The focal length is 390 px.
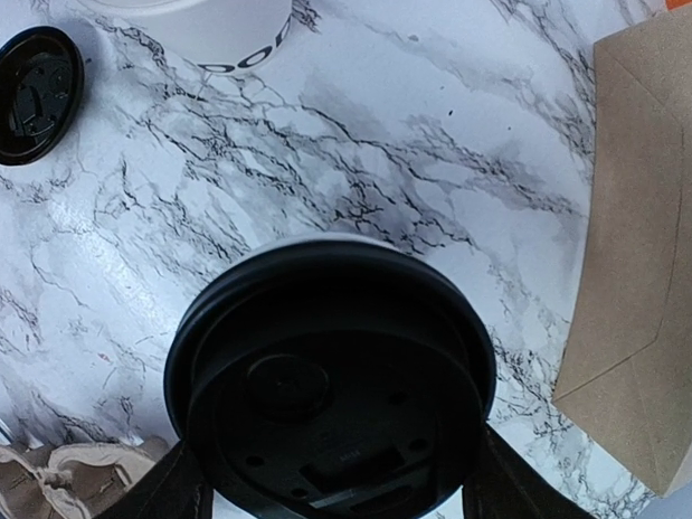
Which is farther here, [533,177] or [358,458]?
[533,177]

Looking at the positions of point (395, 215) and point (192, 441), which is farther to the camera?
point (395, 215)

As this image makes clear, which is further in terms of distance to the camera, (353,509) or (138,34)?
(138,34)

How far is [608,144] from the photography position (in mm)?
200

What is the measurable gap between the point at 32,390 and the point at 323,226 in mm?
251

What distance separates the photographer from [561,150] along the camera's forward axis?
0.21 m

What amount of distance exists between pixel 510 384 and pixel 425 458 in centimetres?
17.7

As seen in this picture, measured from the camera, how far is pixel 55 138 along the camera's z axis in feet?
0.55

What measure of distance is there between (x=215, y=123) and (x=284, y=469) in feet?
0.58

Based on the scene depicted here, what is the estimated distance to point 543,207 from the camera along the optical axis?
8.55 inches

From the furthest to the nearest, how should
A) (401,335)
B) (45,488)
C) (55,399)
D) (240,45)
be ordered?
(55,399) > (45,488) > (240,45) > (401,335)

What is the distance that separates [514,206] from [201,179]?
0.18m

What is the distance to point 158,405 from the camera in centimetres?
21.9

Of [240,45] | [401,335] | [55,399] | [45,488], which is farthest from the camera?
[55,399]

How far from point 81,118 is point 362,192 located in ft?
0.59

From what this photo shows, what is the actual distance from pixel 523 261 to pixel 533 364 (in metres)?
0.07

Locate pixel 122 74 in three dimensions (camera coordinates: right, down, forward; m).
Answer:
(-0.133, -0.111, 0.185)

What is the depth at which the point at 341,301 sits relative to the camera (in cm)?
7.4

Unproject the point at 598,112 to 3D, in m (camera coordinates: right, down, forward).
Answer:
(0.170, -0.097, 0.207)

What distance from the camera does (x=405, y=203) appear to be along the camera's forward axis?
21.0 cm

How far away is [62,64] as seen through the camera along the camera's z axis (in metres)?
0.18

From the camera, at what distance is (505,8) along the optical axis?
0.20 metres

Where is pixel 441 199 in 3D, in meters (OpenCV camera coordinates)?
(0.054, -0.034, 0.212)
